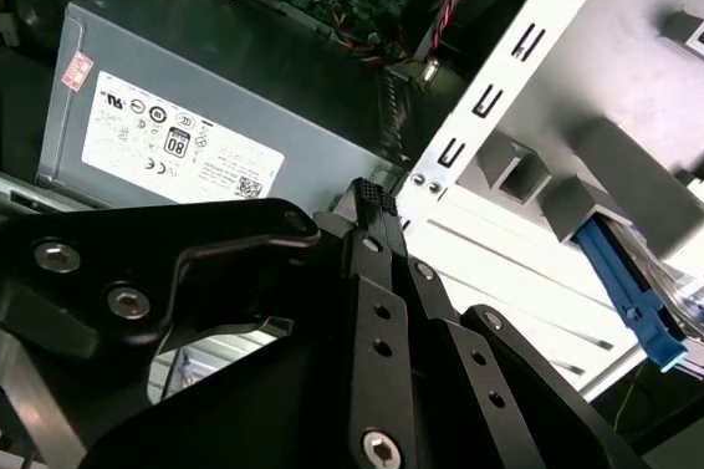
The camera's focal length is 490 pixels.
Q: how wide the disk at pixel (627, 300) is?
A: 0.8in.
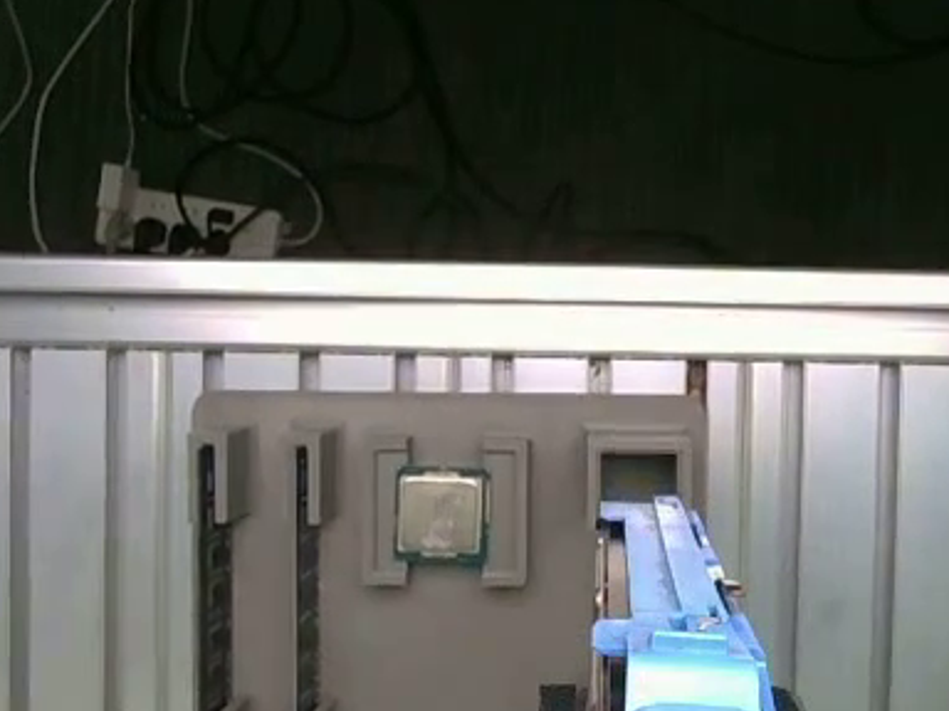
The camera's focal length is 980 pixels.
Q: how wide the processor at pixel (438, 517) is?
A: 1.4in.
